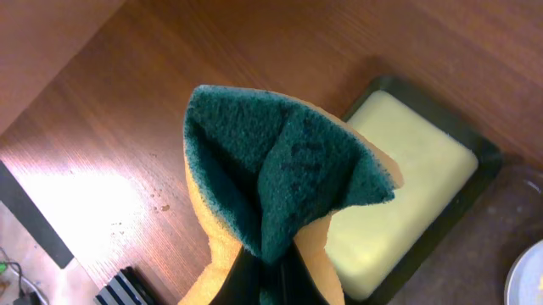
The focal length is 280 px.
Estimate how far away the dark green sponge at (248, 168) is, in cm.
8.8
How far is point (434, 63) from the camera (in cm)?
40.3
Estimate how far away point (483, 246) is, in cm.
35.0
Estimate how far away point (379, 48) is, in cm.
41.9
